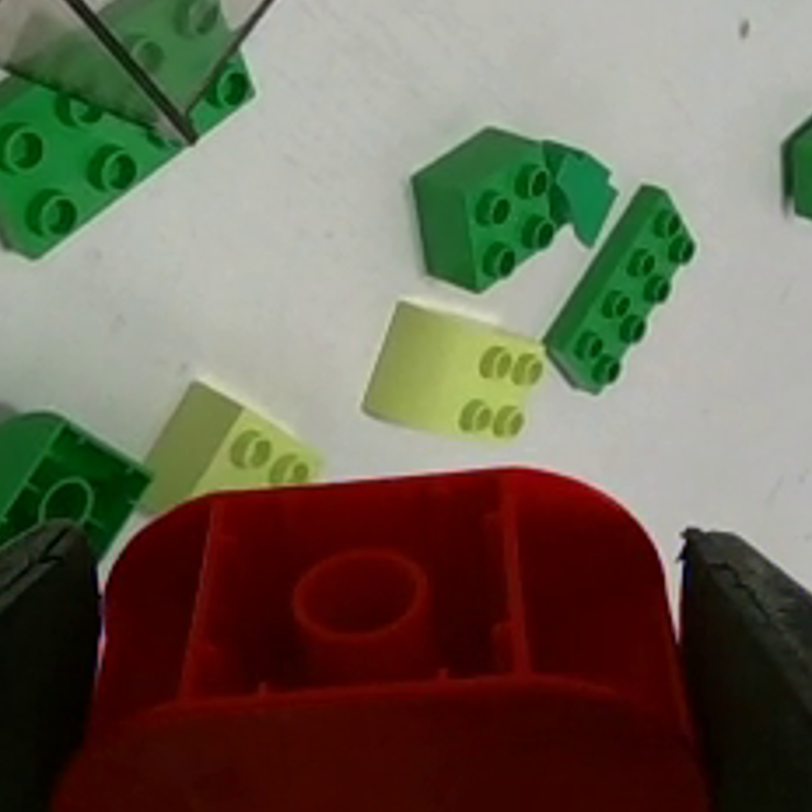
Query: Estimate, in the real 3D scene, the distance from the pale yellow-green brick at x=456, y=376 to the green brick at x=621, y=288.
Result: roughly 9cm
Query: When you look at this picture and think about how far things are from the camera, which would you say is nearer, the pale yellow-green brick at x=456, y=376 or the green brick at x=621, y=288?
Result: the pale yellow-green brick
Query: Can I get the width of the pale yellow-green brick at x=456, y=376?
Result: roughly 3cm
